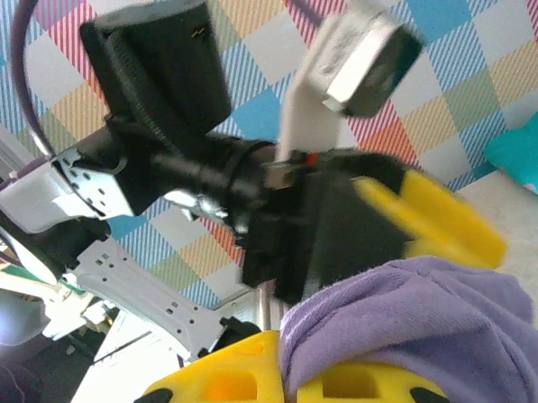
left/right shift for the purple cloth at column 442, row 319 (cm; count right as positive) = +3.0
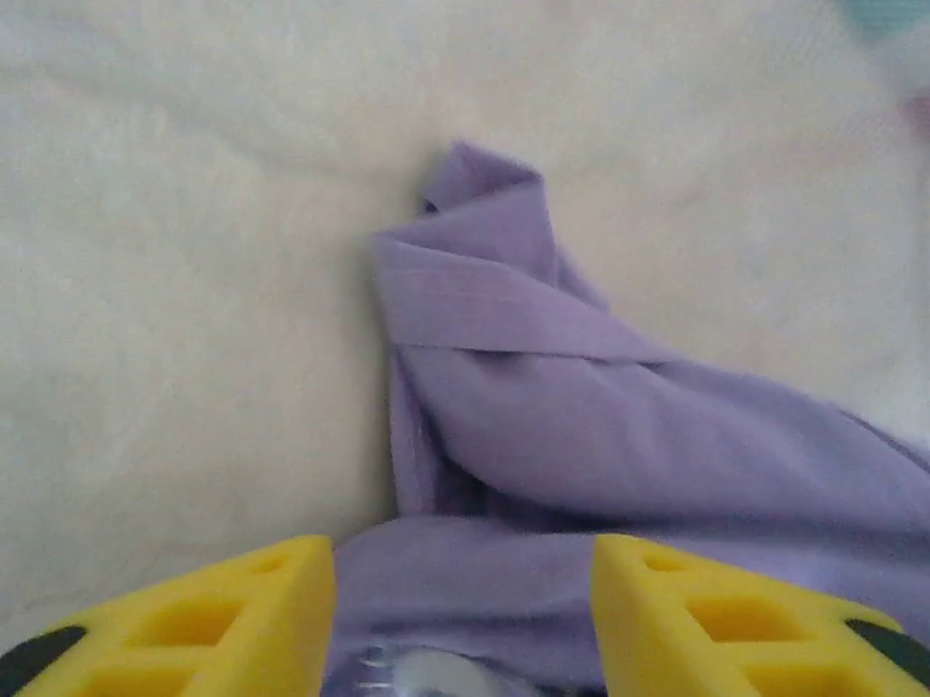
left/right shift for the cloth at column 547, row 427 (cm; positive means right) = +2.5
